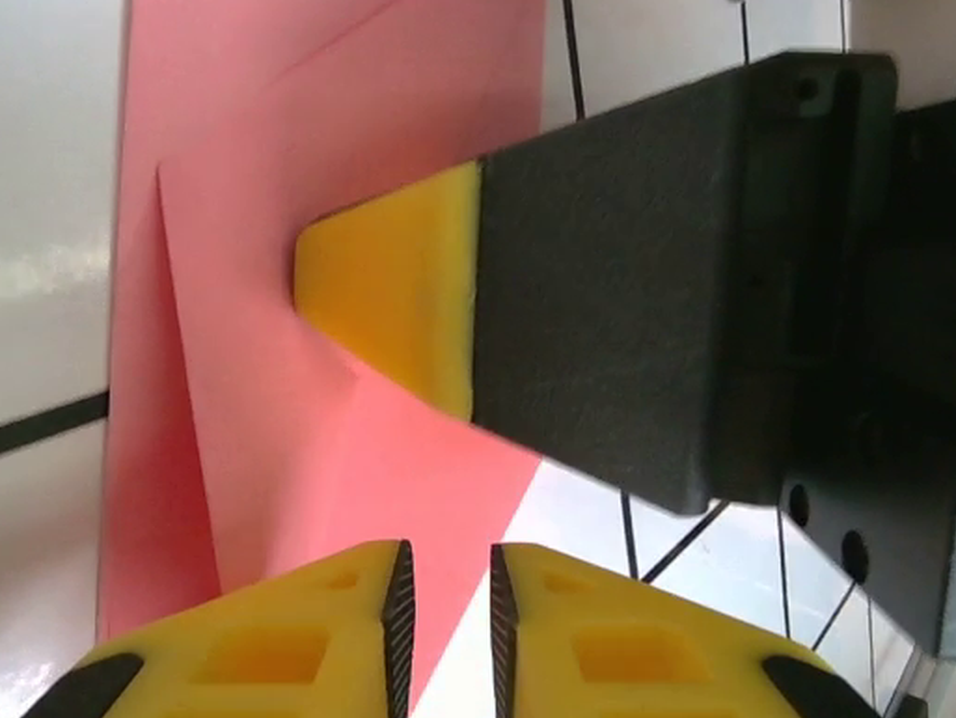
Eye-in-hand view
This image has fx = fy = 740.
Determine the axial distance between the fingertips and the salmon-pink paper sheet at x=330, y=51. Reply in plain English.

About 65 mm, forward only.

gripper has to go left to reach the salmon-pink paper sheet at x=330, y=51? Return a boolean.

true

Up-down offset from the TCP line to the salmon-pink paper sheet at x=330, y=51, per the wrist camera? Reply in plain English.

55 mm up in the wrist view.

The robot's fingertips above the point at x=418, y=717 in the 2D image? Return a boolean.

True.

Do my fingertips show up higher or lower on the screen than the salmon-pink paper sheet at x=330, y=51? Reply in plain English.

In the image, the fingertips appear lower than the salmon-pink paper sheet at x=330, y=51.

